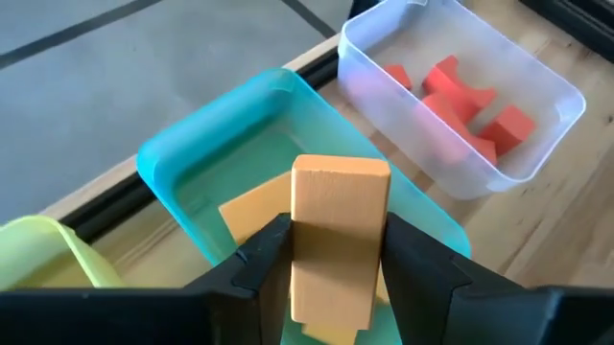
Forward distance along the tool axis, fingertips to the teal bin at (200, 157)? I need it in m. No need to be exact. Digits only.
Answer:
0.14
Left or right: where is the teal bin at (200, 157) relative to the jaws?
Answer:
left
What distance separates the orange block at (338, 243) from the camera? I need it in m. No need to be exact. Digits only.
Answer:
0.10
